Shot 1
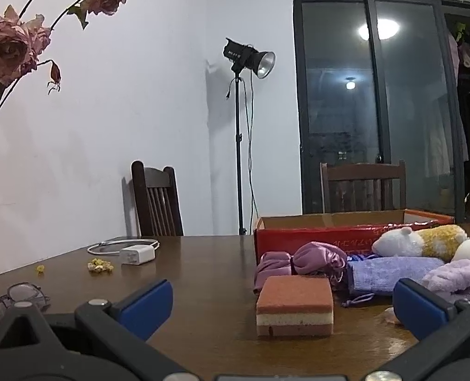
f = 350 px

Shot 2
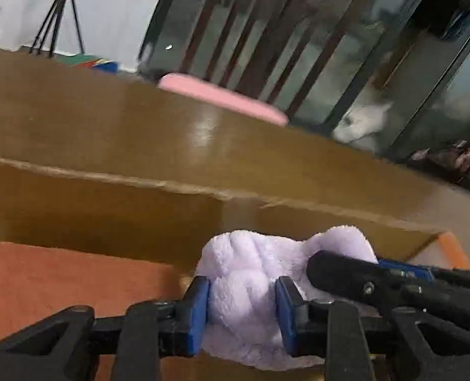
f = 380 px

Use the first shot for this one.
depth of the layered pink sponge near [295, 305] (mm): 289
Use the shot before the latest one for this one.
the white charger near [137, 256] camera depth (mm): 619
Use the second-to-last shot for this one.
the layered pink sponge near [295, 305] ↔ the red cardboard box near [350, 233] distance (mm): 239
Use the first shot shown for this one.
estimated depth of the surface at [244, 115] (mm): 2231
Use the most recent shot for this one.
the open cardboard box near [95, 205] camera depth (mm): 175
